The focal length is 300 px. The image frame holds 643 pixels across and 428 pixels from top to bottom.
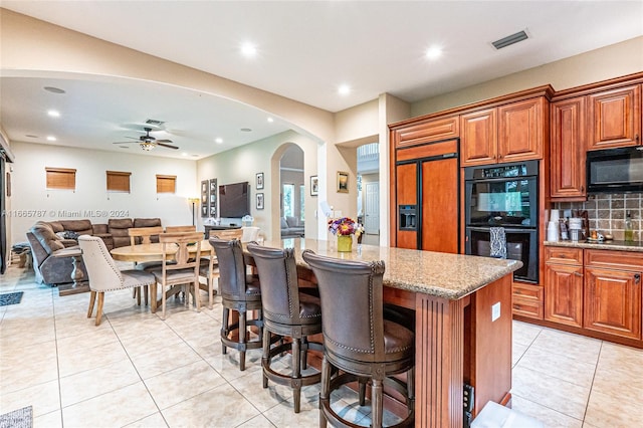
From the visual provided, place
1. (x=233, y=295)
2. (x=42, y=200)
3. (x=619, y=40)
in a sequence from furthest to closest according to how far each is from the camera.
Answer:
(x=42, y=200)
(x=619, y=40)
(x=233, y=295)

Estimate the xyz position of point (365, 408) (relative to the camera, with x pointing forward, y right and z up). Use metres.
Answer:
(1.89, 0.27, -1.22)

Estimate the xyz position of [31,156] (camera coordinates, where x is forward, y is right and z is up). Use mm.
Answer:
(7332, -7042, 1404)

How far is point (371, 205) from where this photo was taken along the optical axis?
1154 cm

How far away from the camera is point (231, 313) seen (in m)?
3.04

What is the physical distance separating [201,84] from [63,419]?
3.30 m

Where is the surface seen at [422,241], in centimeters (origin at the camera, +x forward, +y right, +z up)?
(390, 131, -36)

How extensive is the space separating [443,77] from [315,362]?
3.58 meters

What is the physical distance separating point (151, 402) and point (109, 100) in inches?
179

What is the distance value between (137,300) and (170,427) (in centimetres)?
291

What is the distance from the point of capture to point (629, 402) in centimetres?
192

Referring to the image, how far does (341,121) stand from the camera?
5.09m

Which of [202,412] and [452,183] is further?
[452,183]

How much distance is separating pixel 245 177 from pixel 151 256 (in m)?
4.39

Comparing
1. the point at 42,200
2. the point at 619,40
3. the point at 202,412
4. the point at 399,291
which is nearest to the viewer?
the point at 399,291

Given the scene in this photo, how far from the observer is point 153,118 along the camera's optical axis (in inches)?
219

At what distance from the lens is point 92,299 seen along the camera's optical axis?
3.53 metres

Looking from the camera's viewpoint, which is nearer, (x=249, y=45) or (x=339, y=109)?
(x=249, y=45)

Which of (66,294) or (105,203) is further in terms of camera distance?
(105,203)

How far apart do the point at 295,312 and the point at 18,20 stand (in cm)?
330

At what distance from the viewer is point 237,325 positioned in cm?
271

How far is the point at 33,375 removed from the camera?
2291 millimetres

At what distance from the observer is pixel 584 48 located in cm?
309
